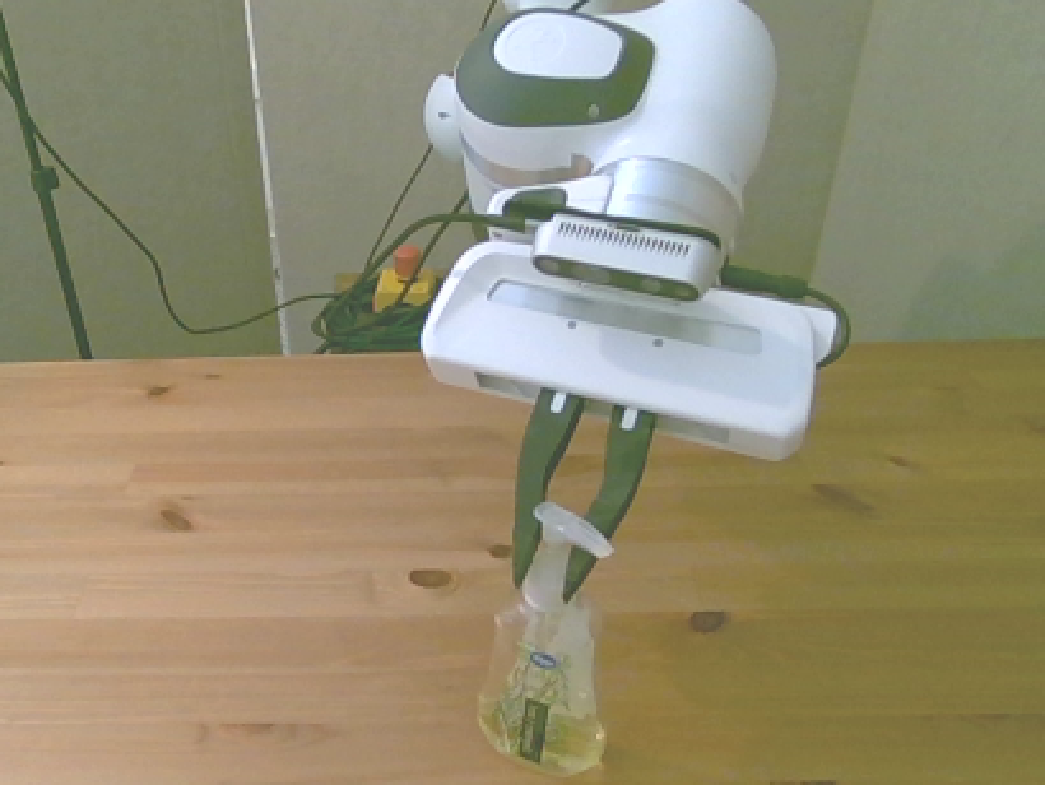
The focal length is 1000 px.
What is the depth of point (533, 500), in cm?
49.4
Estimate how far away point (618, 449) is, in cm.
49.3
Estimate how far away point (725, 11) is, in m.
0.548
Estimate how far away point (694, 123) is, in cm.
52.4
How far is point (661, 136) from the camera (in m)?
0.525
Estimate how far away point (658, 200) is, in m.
0.506
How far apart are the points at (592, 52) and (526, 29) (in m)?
0.042
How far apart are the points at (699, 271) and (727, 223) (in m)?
0.031
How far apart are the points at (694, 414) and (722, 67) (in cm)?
19.2
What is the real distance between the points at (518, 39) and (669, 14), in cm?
8.8
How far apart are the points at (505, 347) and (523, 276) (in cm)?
4.4
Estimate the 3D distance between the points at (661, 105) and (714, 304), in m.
0.114
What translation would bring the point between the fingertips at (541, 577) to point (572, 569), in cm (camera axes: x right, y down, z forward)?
1.2, -0.6, -1.3
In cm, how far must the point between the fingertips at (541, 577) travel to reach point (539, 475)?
5.0
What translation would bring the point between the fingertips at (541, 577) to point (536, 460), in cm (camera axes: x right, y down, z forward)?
0.0, -5.7, 1.3
